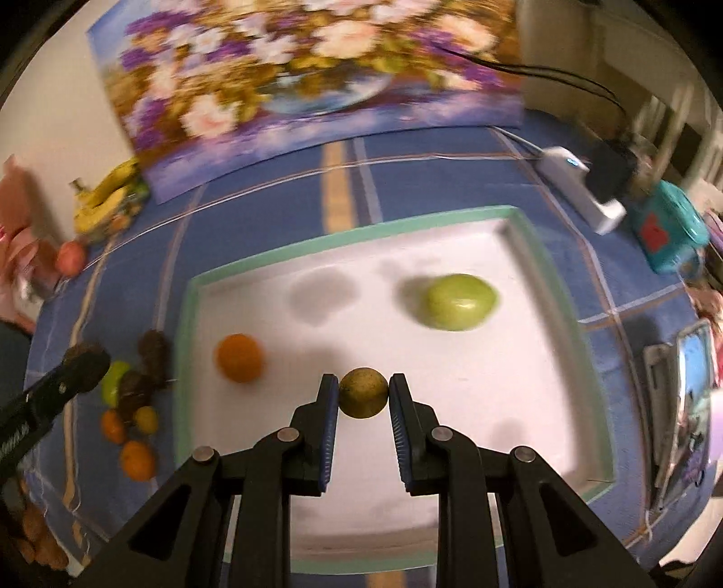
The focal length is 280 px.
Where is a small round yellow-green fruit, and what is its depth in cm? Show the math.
Pixel: (362, 388)
Opposite edges: (363, 367), (363, 418)
Apparent span = 418 - 367 = 51 px
Physical span ~ 2.3 cm
Depth = focal length * physical span / apparent span = 280 * 2.3 / 51 = 12.6 cm
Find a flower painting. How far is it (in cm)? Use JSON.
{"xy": [217, 111], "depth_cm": 26.3}
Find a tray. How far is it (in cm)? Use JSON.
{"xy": [330, 303], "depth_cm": 21.6}
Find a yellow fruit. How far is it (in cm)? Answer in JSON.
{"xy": [147, 417], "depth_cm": 17.7}
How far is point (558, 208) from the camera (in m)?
0.23
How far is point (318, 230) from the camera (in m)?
0.24
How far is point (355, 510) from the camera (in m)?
0.15
